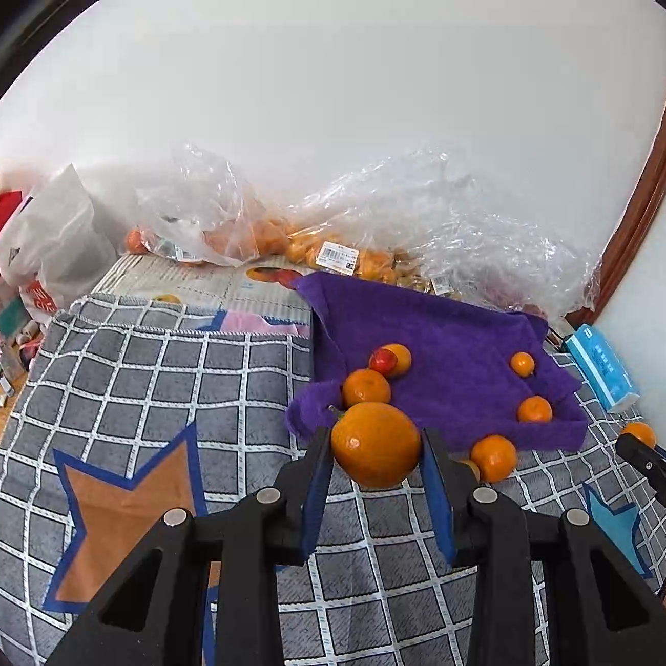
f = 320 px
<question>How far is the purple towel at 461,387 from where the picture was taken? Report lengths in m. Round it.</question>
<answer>0.34 m</answer>
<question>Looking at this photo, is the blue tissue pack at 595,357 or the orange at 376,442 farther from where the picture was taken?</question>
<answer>the blue tissue pack</answer>
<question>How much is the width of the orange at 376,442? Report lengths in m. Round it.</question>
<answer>0.03 m</answer>
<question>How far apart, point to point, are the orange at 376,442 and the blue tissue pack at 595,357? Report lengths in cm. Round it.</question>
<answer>50 cm</answer>
